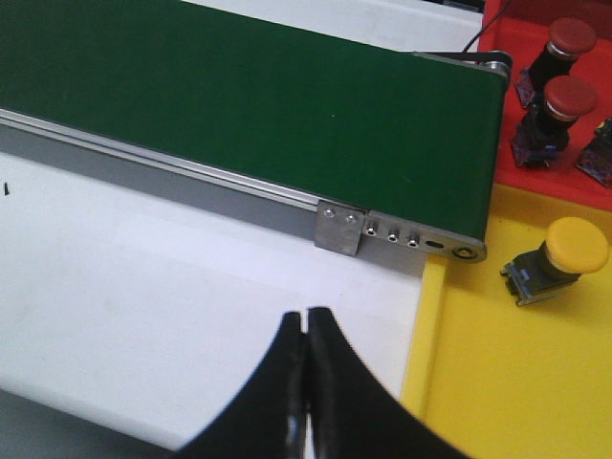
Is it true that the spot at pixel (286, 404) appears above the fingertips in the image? no
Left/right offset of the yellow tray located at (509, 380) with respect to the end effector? right by 13.8 cm
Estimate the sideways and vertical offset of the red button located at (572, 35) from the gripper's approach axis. right by 21.4 cm, then up by 7.5 cm
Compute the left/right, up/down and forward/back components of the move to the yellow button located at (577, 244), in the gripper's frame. right by 16.5 cm, then down by 4.7 cm, then forward by 17.3 cm
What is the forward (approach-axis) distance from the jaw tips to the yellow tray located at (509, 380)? approximately 17.0 cm
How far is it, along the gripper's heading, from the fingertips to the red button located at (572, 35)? approximately 31.9 cm
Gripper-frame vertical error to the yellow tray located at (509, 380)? down by 14.8 cm
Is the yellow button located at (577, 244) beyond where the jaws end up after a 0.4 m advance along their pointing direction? no
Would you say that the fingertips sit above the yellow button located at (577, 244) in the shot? no
